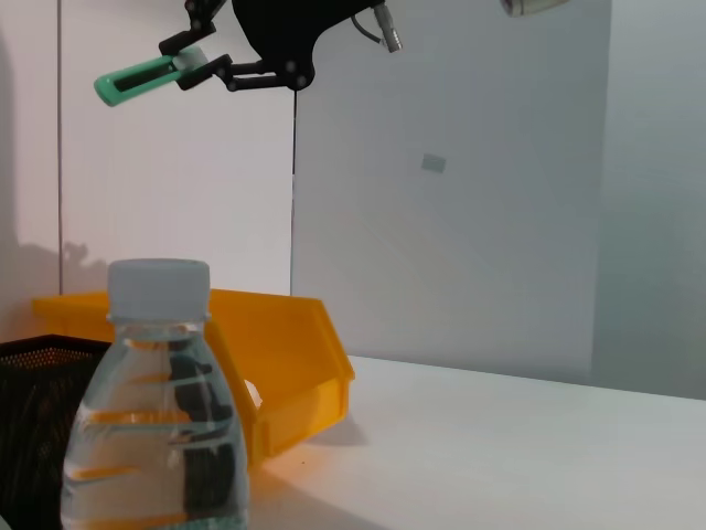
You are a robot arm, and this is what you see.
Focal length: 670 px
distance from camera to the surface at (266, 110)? around 0.84 m
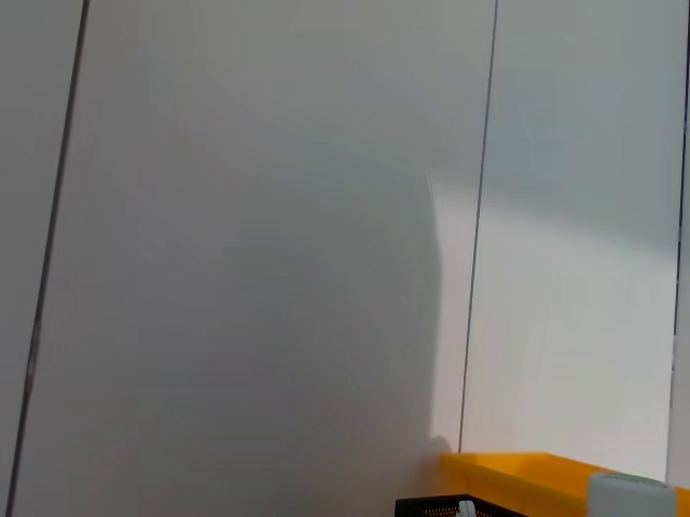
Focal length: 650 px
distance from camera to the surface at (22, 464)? around 0.42 m
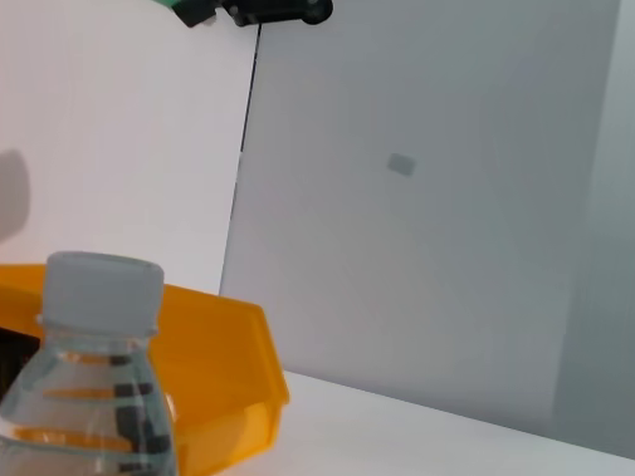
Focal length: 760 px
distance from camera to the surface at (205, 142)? around 0.83 m
